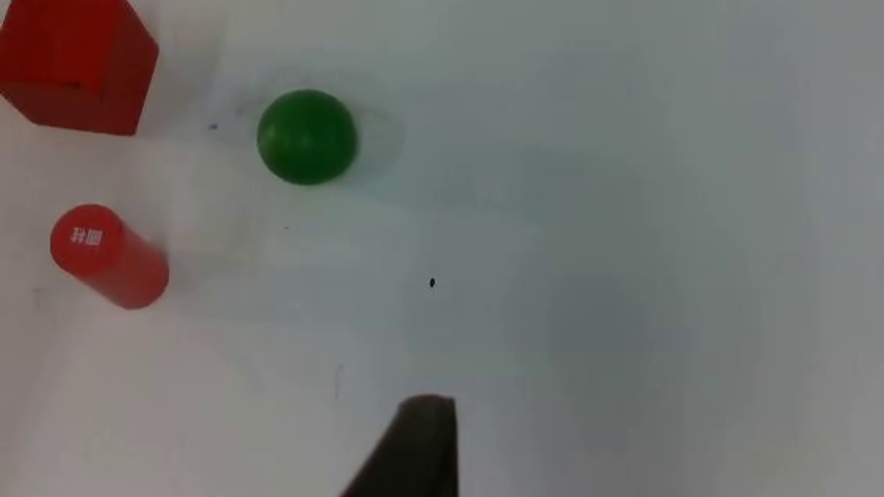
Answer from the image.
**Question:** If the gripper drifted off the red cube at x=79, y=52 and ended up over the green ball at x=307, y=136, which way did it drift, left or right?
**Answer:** right

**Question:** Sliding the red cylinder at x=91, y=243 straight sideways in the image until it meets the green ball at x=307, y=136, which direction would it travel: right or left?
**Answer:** right

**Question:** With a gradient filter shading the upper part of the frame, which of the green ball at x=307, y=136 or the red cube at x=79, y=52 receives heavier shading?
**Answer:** the red cube

